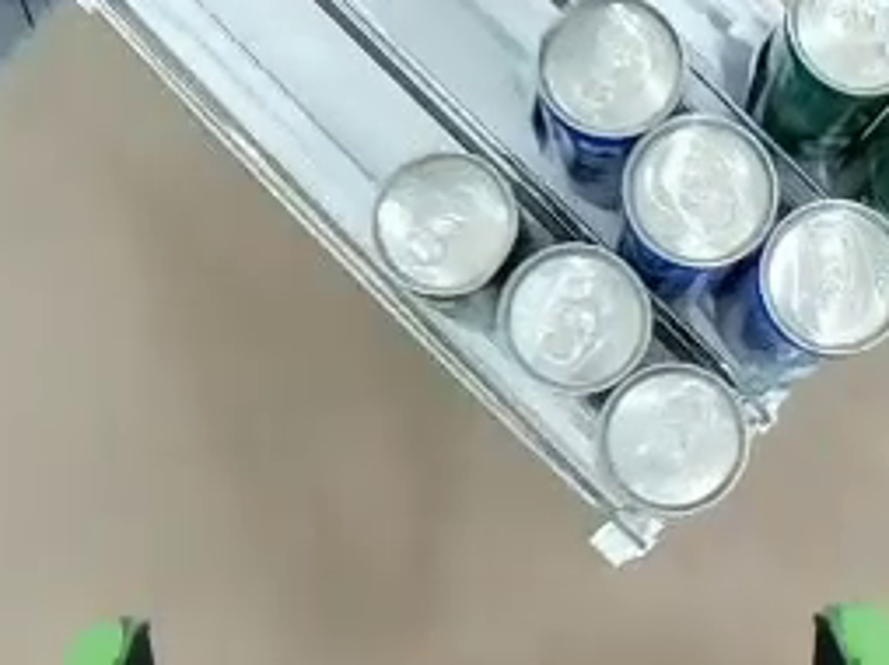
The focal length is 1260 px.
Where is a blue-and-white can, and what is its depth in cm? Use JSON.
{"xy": [610, 61], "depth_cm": 42.4}
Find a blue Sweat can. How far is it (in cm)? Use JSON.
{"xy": [820, 292], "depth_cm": 40.6}
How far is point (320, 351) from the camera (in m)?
0.561
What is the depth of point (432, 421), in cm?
55.3
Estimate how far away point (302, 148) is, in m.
0.568
